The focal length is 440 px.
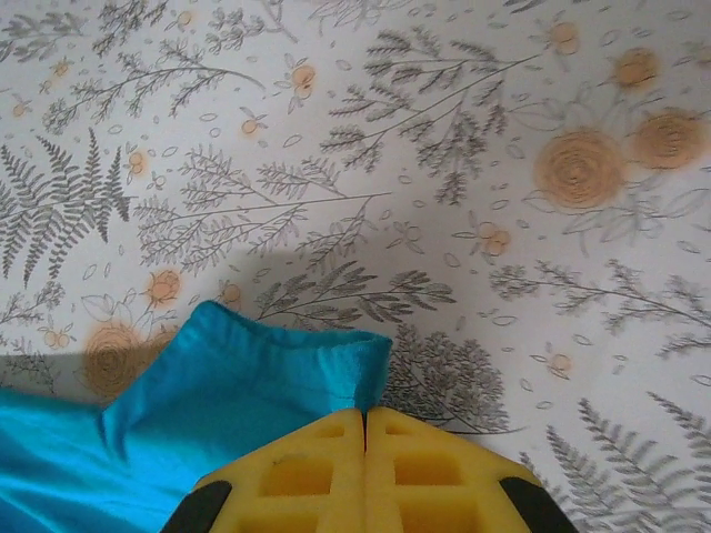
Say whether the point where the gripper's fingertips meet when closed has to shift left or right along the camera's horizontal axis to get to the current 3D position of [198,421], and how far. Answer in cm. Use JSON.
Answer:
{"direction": "left", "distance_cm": 8.1}

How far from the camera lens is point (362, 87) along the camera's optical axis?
238mm

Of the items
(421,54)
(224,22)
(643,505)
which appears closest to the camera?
(643,505)

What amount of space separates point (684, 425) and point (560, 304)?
2.86 inches

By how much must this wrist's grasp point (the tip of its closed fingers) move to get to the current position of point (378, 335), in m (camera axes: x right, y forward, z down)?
(0.009, 0.131, 0.000)

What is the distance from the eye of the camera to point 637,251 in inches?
7.86

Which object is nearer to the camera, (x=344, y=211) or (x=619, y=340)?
(x=619, y=340)

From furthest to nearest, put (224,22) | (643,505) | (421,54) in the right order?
(224,22), (421,54), (643,505)

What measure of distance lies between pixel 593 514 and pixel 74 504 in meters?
0.262

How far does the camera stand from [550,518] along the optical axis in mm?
54

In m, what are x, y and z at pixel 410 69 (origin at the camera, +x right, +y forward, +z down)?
(0.028, 0.233, -0.106)

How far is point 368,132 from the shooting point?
9.27 inches

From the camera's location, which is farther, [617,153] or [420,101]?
[420,101]

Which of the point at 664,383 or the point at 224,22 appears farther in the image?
the point at 224,22

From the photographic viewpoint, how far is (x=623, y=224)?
202 mm

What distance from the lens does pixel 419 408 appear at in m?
0.216

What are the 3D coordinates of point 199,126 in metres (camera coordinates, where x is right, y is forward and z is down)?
(-0.096, 0.261, -0.085)

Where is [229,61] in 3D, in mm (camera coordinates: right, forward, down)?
(-78, 260, -124)

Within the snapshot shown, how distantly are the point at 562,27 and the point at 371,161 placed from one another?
117 millimetres

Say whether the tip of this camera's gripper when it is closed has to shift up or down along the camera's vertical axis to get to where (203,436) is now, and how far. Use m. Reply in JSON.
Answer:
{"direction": "down", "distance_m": 0.048}

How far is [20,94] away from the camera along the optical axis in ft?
0.974

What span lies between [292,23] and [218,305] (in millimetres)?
169

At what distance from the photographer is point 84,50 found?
0.287m

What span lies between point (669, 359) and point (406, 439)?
0.579 ft

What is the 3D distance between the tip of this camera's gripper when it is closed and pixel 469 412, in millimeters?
133

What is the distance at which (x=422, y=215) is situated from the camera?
0.224 meters

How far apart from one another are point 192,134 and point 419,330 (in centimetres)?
17.7
